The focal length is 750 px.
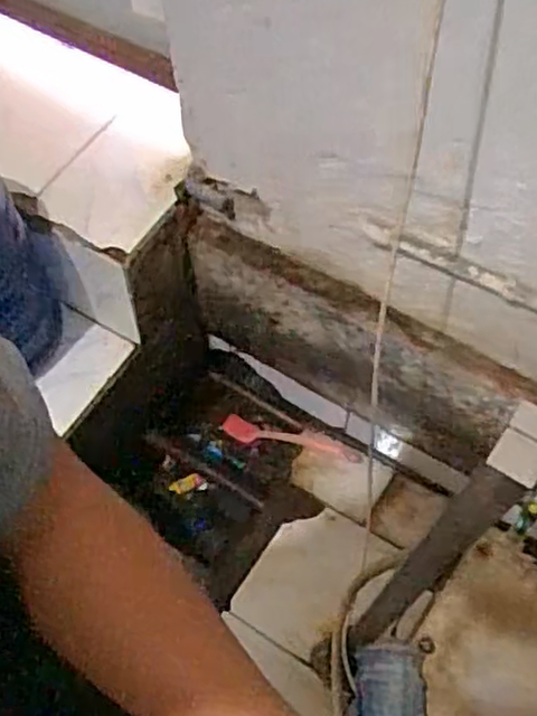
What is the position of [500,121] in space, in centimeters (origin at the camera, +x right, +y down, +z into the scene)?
(26.6, -26.8, 91.9)

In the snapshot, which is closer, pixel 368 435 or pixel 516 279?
pixel 516 279

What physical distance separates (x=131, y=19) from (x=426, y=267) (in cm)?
59.2

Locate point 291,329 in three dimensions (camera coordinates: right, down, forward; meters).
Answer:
(0.041, -0.049, 1.390)

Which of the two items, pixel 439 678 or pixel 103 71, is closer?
pixel 439 678

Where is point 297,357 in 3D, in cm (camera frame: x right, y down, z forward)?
(5.4, 0.2, 146.6)

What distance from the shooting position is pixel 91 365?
4.839ft

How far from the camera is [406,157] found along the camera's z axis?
39.17 inches

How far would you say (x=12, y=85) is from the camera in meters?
1.467

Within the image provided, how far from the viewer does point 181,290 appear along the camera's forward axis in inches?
56.62

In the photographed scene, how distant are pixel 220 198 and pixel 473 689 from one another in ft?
2.870

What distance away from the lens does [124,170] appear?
1337 mm

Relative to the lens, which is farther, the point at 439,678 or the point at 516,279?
the point at 516,279

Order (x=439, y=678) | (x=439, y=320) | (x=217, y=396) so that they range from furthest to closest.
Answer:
(x=217, y=396)
(x=439, y=320)
(x=439, y=678)

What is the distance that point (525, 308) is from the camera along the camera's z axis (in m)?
1.085

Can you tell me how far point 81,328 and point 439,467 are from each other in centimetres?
75.1

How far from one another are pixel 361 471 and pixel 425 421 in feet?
0.852

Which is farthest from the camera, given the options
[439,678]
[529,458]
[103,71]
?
[103,71]

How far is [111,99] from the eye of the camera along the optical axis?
1378mm

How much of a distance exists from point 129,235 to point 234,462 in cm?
71.1

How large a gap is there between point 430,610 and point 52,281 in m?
0.934

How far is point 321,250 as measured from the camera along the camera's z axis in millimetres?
1251

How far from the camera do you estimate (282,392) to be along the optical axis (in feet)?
5.276
